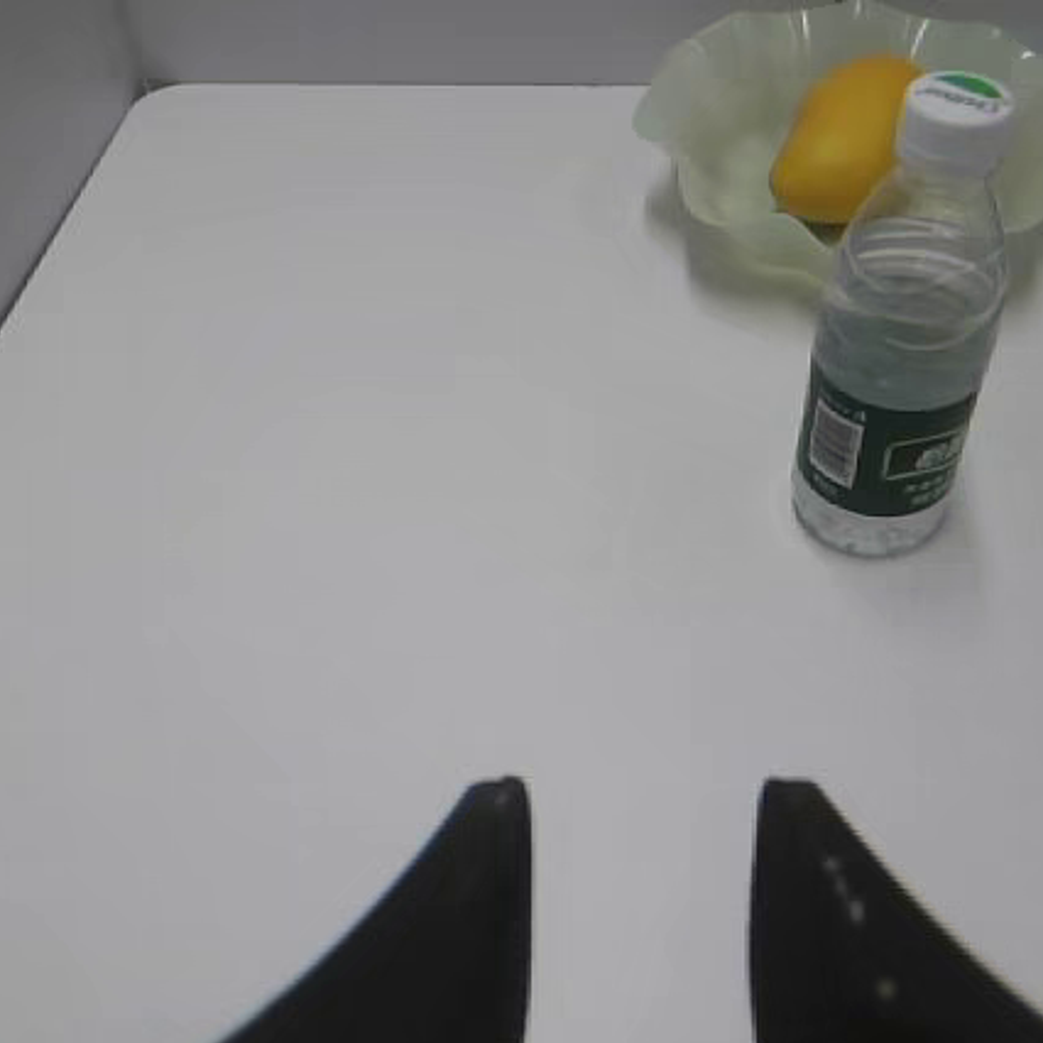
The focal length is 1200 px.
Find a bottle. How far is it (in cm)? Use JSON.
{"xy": [909, 317], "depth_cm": 37.4}
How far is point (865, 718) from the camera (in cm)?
40.7
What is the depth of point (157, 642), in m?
0.431
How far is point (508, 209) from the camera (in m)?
0.607
